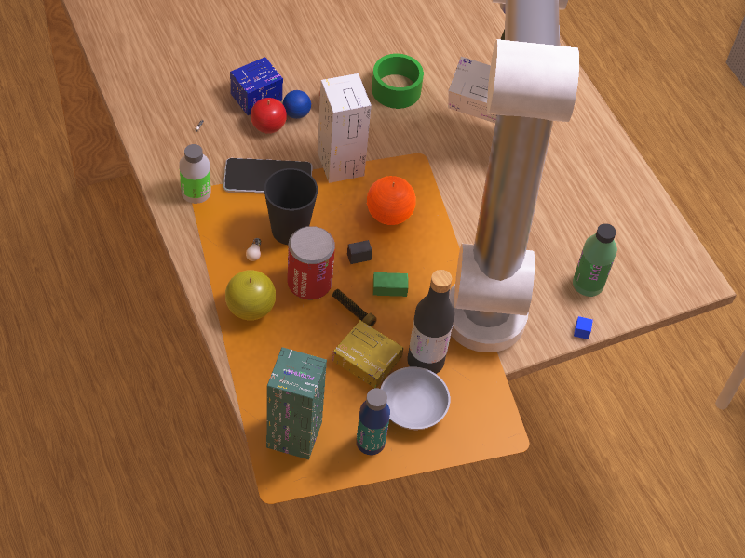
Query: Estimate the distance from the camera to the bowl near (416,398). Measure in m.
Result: ~2.12 m
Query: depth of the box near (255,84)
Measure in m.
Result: ~2.40 m
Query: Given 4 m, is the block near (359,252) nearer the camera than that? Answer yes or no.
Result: Yes
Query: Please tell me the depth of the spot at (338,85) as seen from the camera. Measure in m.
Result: ~2.24 m
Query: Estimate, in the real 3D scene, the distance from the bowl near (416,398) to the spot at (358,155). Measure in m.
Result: ~0.45 m
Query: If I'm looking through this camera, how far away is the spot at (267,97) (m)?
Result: ~2.42 m
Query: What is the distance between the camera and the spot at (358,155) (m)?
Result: ~2.32 m
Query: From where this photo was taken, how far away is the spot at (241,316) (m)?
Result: ~2.15 m
